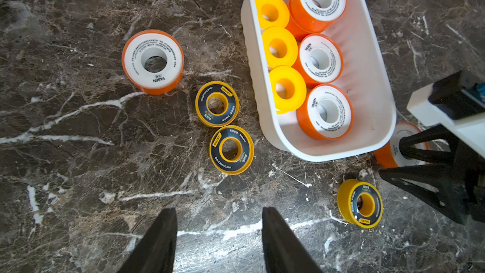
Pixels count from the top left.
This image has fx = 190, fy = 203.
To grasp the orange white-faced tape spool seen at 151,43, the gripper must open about seventy-one millimetres.
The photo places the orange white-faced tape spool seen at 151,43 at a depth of two hundred thirty-two millimetres.
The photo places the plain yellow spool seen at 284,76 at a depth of two hundred fifty-one millimetres.
